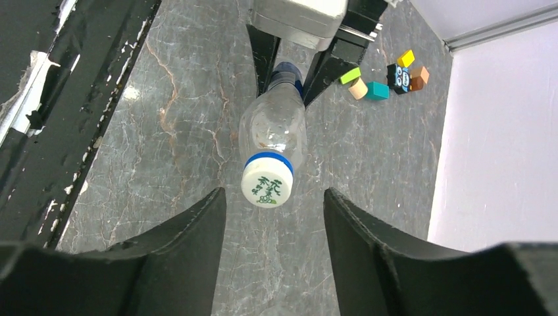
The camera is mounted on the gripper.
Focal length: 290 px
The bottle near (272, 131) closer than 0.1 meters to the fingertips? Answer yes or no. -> Yes
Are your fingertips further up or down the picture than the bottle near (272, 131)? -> Down
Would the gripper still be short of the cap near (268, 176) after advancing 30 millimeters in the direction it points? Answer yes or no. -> No
